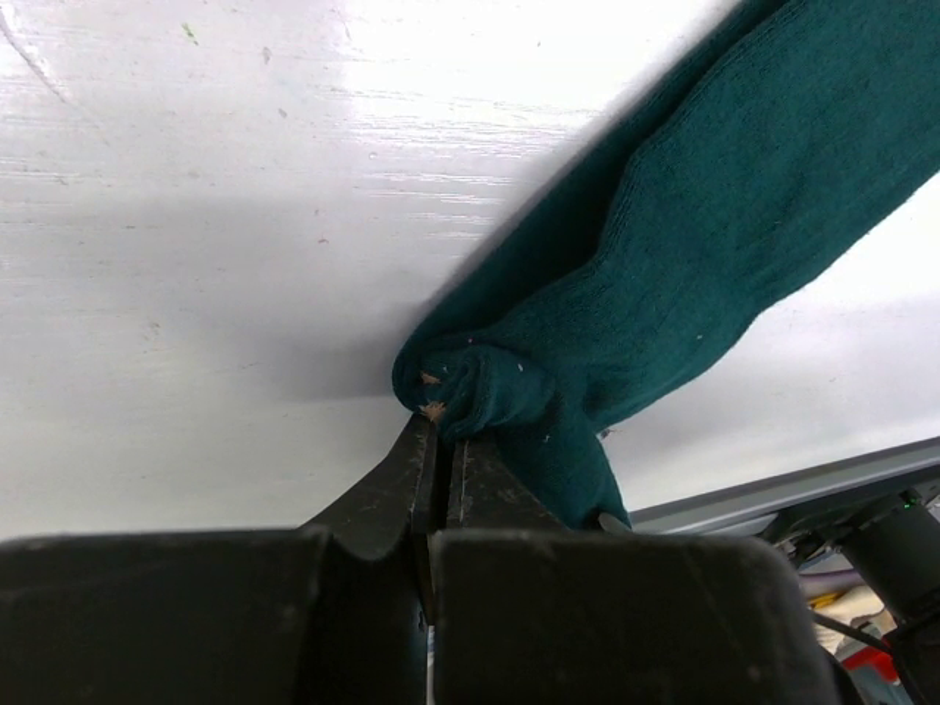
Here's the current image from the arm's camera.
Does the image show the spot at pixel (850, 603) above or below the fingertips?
Below

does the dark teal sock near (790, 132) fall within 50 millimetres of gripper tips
No

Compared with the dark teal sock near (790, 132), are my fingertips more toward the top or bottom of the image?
Bottom

